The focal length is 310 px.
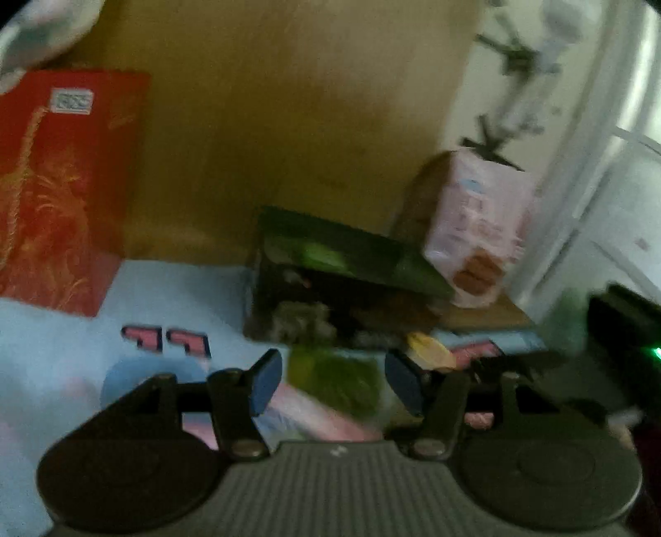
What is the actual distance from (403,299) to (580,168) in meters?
0.65

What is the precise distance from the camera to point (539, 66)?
0.909 feet

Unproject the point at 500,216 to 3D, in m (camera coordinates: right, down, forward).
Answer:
(0.254, -0.106, 0.427)

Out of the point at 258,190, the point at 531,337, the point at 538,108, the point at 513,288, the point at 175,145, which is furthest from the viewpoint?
the point at 513,288

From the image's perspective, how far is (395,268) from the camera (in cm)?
32.2

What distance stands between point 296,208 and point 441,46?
0.29 m

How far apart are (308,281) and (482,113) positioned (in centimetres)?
40.2

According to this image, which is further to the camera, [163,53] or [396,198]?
[396,198]

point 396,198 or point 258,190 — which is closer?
point 258,190

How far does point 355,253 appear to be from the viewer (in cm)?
33.0

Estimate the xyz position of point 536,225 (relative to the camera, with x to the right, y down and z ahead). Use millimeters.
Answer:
(486, -143, 630)

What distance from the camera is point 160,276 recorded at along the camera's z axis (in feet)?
0.92

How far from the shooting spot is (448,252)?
0.43 metres

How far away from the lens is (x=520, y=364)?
0.21 m

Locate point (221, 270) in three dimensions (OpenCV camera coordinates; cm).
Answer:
(-13.3, -1.5, 33.3)

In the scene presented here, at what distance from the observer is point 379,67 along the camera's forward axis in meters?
0.28

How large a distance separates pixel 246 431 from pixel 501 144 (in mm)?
566

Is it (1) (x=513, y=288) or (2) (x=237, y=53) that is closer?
(2) (x=237, y=53)

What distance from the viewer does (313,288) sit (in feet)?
0.81

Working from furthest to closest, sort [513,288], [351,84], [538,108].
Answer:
[513,288], [538,108], [351,84]

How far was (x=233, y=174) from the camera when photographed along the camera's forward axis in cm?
30.6

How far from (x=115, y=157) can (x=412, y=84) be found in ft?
1.06

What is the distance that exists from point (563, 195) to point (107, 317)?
0.86 m
